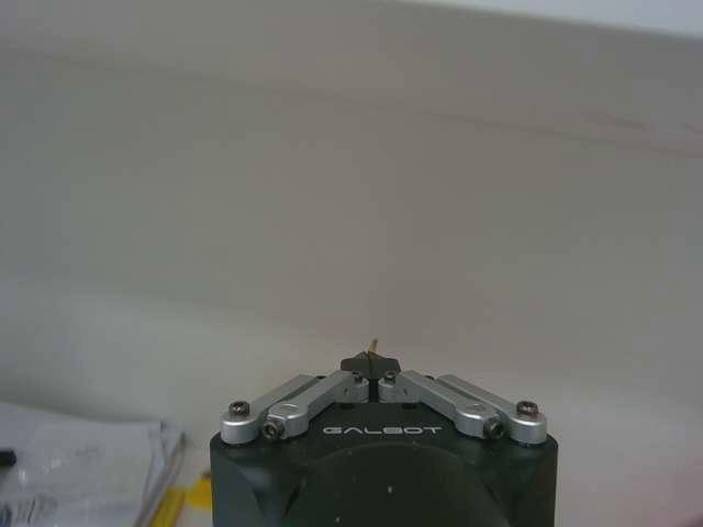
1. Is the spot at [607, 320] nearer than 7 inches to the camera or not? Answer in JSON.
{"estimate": false}
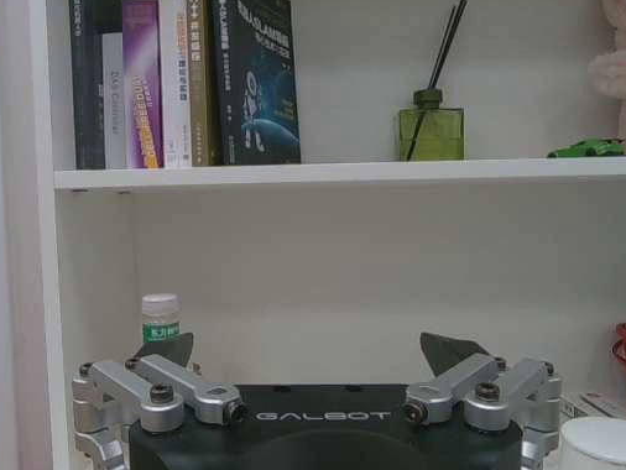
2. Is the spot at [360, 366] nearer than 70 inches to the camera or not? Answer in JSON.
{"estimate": true}
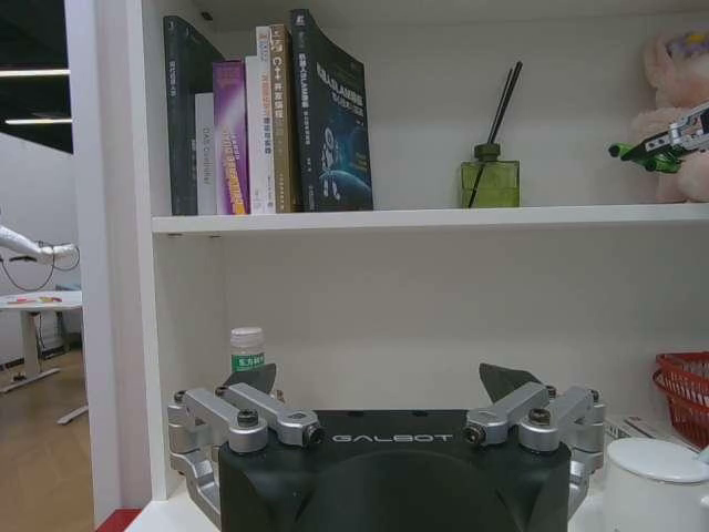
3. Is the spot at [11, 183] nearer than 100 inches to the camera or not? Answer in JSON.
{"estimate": false}
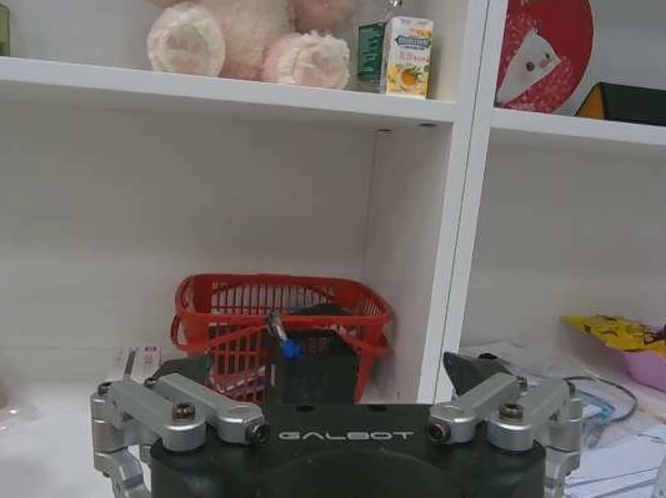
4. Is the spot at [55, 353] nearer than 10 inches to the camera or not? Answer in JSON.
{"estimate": false}
